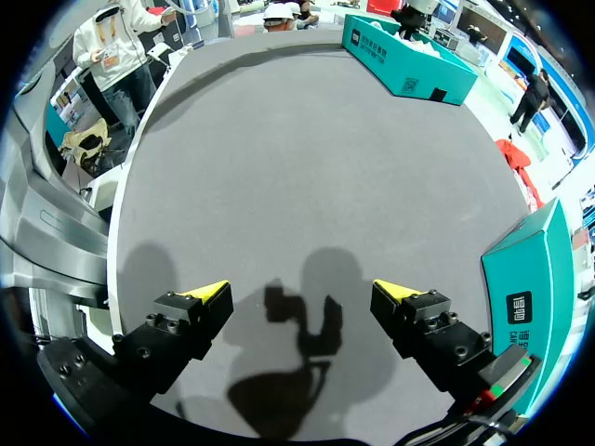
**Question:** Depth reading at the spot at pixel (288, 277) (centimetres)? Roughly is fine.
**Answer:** Its depth is about 23cm.

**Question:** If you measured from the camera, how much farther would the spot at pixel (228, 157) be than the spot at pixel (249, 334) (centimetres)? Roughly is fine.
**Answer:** The spot at pixel (228, 157) is 10cm farther back.

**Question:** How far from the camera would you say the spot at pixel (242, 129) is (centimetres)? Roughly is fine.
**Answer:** Depth: 32cm.

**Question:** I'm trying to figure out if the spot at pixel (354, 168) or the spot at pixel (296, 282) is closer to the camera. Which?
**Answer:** The spot at pixel (296, 282) is nearer the lens.

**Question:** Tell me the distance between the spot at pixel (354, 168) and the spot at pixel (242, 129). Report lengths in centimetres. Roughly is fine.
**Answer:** Straight line: 21cm.

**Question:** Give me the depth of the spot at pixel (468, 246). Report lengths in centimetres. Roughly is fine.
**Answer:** That's 24cm.

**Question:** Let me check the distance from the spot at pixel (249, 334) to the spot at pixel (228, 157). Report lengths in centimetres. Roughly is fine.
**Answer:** About 26cm apart.

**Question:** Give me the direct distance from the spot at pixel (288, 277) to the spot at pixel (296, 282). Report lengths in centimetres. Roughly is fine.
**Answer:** About 1cm apart.

